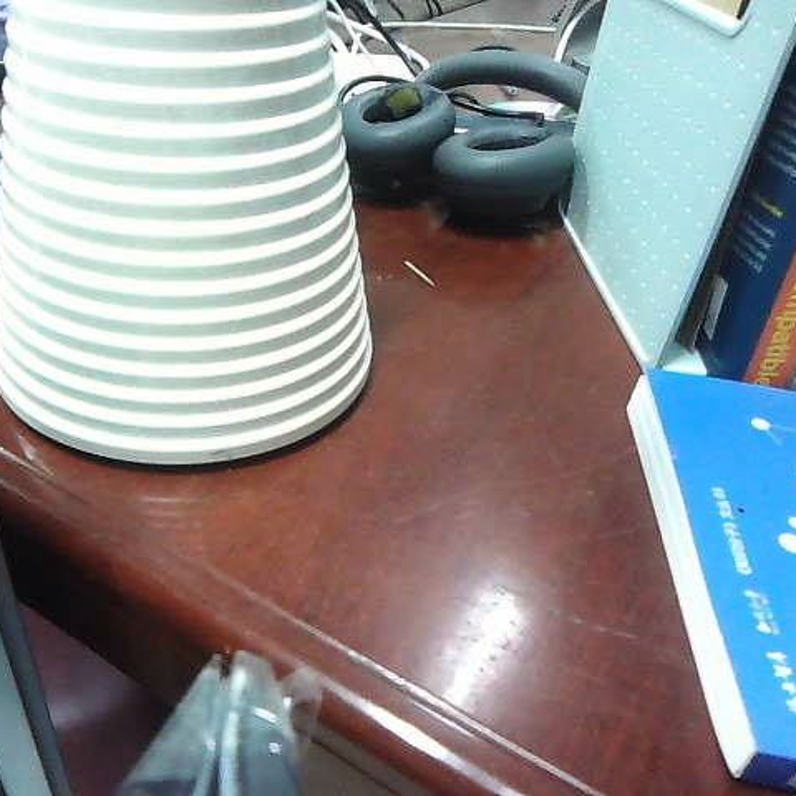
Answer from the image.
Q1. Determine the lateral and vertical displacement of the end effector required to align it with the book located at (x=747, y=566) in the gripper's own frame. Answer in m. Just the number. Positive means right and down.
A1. [0.151, 0.083]

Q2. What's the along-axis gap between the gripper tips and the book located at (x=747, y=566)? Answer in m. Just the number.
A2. 0.121

